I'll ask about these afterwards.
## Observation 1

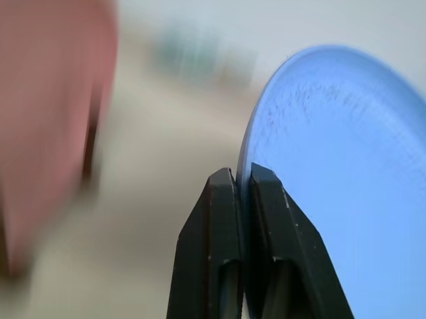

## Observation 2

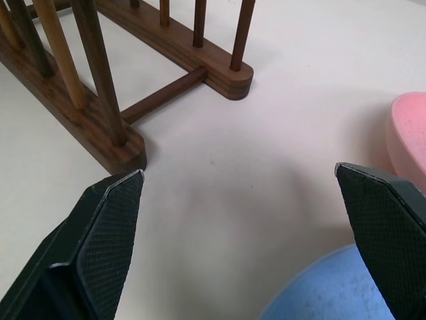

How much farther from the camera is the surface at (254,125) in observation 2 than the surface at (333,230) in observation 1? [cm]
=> 7.4
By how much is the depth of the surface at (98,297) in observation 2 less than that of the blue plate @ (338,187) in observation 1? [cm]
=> 7.7
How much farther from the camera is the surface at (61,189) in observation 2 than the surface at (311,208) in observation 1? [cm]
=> 3.1
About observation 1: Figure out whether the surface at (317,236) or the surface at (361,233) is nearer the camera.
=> surface at (317,236)
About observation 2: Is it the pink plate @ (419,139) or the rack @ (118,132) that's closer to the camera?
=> rack
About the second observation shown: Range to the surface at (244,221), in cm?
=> 15.8
